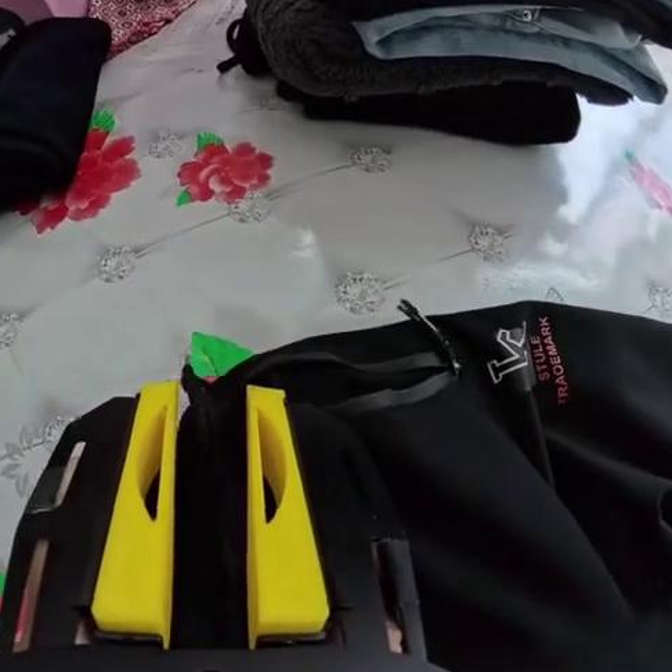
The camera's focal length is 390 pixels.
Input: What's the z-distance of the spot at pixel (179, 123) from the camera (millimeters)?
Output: I'd estimate 385 millimeters.
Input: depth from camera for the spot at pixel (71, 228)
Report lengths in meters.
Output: Depth: 0.325 meters.
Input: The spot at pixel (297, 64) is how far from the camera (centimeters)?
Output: I'd say 29.6 centimeters.
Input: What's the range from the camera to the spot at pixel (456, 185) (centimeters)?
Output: Its depth is about 37.5 centimeters.
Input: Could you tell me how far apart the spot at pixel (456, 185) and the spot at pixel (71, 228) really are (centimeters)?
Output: They're about 38.4 centimeters apart.
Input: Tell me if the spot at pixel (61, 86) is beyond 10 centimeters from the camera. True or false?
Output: true
